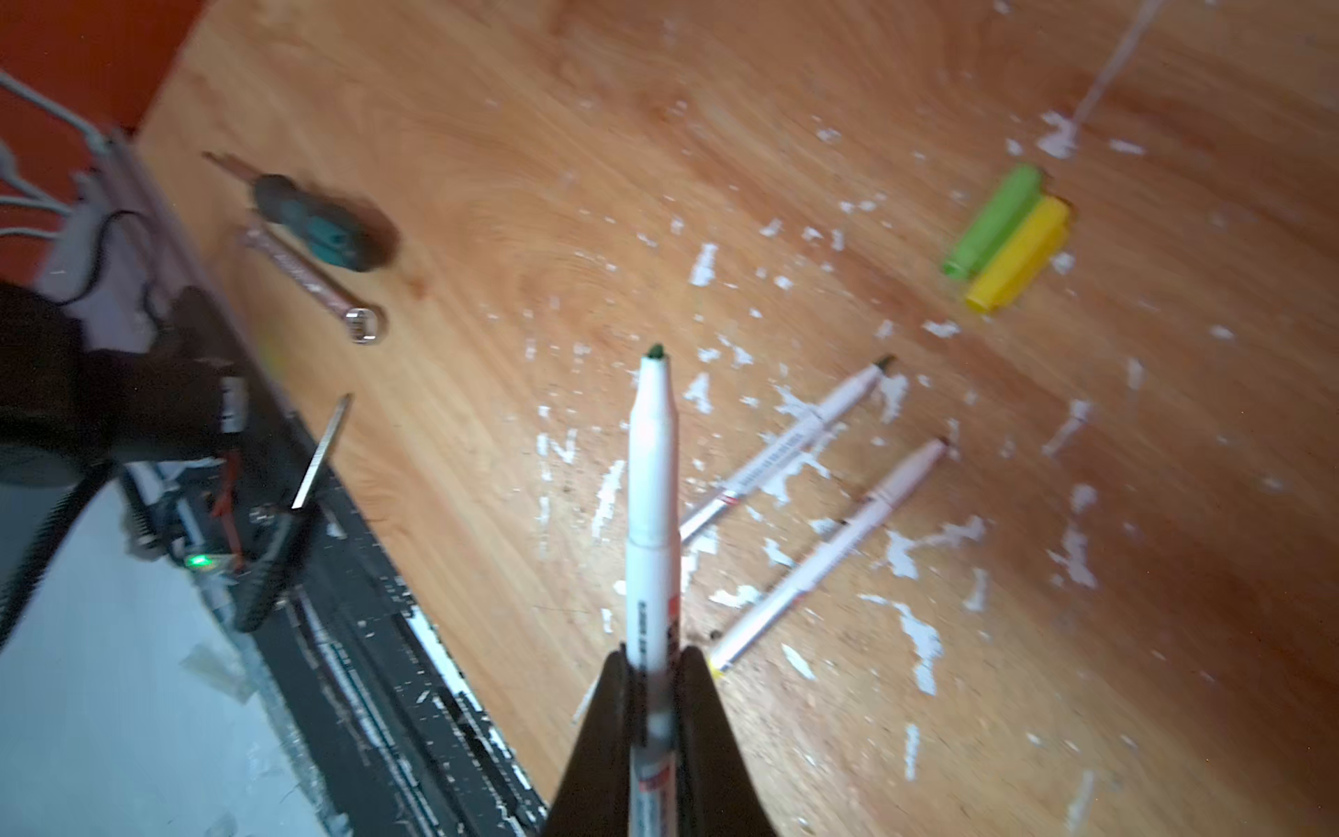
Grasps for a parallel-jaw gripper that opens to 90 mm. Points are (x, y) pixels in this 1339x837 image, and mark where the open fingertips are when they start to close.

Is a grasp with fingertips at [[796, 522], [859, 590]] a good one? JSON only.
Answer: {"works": true}

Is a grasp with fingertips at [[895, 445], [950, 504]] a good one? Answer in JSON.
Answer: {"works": false, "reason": "slips"}

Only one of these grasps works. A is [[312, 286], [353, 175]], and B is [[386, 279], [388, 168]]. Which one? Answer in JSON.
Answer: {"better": "A", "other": "slips"}

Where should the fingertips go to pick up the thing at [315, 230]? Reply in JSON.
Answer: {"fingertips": [[314, 266], [345, 191]]}

